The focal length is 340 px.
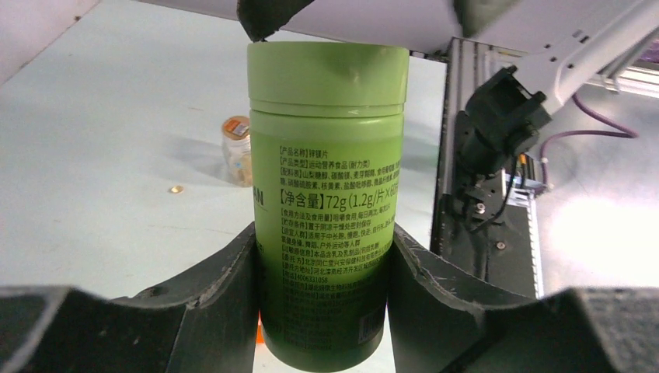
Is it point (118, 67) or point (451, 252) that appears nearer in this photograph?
point (451, 252)

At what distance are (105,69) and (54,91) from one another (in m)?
0.084

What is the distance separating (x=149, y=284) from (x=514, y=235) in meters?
0.458

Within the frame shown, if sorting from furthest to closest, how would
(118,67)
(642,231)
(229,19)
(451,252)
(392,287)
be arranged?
(229,19) > (118,67) > (642,231) > (451,252) > (392,287)

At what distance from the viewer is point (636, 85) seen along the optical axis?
2.069ft

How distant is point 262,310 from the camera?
0.114 metres

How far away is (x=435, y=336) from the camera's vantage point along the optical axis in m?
0.068

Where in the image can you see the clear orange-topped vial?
(237, 151)

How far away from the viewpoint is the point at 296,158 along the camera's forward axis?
0.091 m

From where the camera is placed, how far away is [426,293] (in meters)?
0.075

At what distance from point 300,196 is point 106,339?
58 mm

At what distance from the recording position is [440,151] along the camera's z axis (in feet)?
1.713

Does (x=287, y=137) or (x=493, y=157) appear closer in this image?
(x=287, y=137)

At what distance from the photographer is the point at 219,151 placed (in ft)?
1.608

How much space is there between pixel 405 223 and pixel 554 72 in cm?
23.9

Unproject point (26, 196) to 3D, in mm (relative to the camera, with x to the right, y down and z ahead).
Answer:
(-400, 13, 433)

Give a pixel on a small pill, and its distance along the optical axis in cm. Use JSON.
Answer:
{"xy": [177, 189], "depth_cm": 45.3}

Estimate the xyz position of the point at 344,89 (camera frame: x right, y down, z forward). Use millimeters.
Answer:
(3, -25, 85)

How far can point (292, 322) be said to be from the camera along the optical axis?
0.353 ft
